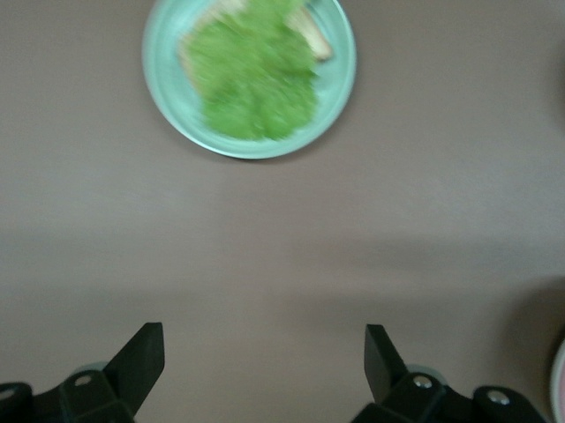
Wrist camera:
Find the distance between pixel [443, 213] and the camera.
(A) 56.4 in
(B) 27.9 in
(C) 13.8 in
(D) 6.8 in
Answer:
(C)
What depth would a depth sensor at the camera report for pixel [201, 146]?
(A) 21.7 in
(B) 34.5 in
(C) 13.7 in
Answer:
(C)
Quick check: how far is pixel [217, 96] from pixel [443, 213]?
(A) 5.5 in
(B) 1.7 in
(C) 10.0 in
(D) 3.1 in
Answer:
(C)
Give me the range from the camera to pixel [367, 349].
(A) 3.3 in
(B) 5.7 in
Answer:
(B)
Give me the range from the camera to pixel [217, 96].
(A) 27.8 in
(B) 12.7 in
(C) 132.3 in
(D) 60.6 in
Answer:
(B)
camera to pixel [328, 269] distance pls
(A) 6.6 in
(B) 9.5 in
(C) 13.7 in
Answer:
(C)
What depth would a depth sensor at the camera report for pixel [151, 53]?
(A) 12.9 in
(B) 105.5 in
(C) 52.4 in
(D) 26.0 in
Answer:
(A)
